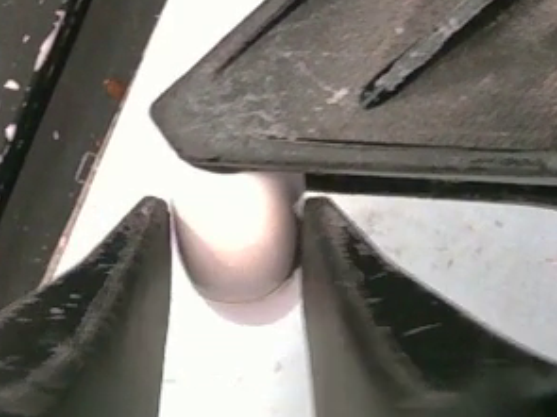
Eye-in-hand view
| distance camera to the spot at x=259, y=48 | 5.2 in |
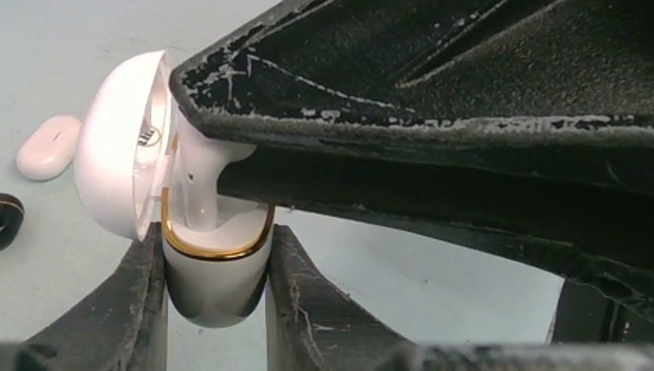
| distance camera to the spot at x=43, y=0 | 25.9 in |
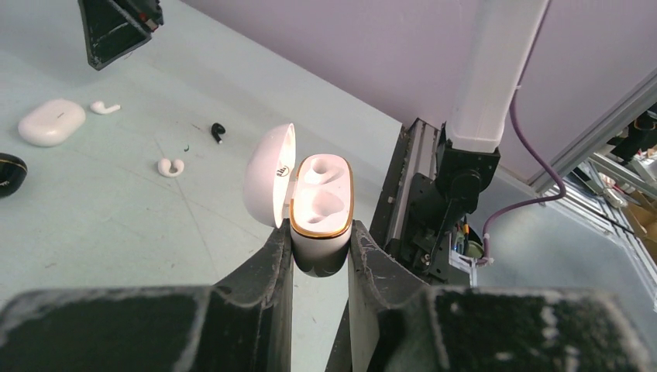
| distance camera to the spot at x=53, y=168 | 12.7 in |
